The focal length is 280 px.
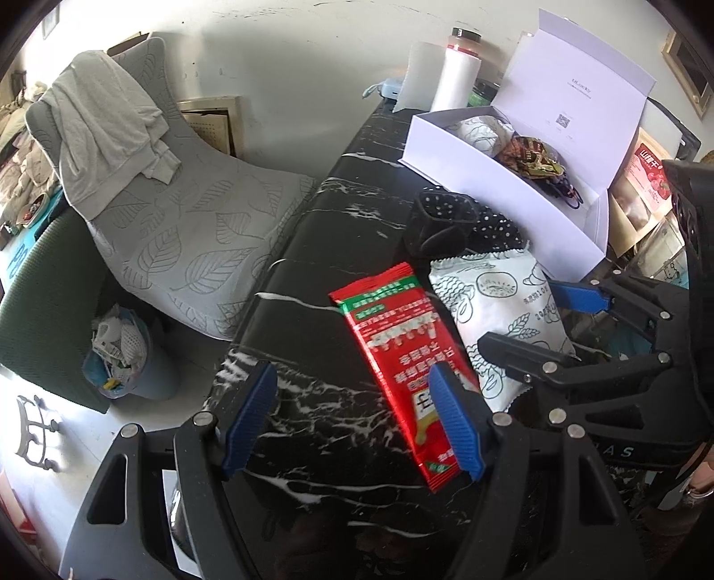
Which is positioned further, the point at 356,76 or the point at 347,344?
the point at 356,76

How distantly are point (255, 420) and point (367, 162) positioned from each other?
26.4 centimetres

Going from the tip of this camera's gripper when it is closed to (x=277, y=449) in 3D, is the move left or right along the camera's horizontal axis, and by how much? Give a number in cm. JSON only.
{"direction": "left", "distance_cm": 4.1}

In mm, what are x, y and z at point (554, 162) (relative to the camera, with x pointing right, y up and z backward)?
(240, 150, -237)

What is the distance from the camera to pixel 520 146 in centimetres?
25.5

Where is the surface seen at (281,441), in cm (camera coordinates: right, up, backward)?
(-3.9, -8.2, -12.7)

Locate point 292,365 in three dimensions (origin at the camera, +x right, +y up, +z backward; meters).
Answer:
(-0.035, -0.044, -0.152)

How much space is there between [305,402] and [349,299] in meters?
0.068

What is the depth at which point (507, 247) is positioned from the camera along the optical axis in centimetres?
20.9

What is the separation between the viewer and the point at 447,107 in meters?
0.336

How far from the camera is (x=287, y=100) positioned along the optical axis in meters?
0.599

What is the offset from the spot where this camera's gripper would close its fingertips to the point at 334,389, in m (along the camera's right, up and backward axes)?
(-0.010, -0.022, -0.016)

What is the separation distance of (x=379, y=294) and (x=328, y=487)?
0.118 m

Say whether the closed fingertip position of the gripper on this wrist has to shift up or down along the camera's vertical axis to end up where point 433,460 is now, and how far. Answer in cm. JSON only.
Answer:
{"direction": "down", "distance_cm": 5.7}

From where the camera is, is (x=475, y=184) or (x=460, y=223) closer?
(x=460, y=223)

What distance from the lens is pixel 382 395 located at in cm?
14.7

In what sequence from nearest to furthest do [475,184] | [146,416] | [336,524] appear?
1. [336,524]
2. [475,184]
3. [146,416]

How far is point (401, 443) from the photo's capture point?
133 mm

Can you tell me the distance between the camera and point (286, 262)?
0.627 ft

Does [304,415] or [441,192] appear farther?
[441,192]

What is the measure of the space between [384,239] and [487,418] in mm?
160

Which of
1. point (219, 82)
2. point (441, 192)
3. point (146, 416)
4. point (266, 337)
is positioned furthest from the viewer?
point (146, 416)

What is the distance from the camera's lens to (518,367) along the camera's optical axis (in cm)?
11.0

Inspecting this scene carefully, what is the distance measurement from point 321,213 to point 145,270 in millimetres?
499

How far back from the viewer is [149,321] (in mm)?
733

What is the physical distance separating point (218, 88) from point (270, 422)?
0.887m

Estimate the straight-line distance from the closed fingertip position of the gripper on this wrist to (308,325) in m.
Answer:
0.047
